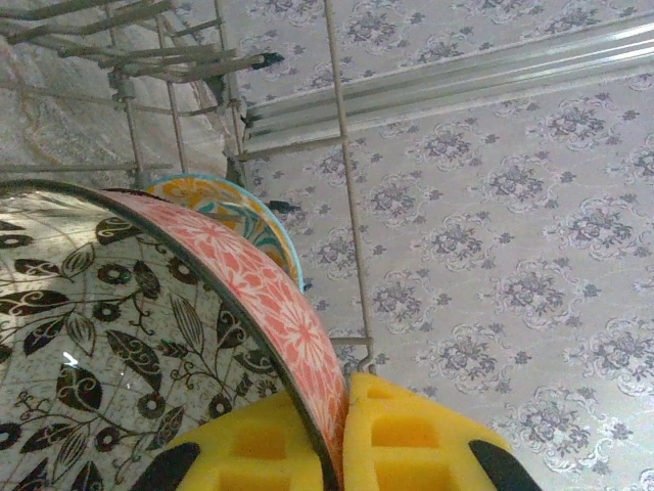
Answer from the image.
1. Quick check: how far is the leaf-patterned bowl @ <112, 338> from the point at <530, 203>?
roughly 391 mm
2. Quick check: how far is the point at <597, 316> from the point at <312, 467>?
roughly 378 mm
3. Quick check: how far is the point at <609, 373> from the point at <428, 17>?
roughly 367 mm
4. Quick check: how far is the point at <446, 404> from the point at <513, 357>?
roughly 75 mm
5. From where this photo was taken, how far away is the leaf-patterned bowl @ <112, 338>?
roughly 128 mm
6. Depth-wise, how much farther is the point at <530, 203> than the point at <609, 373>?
roughly 68 mm
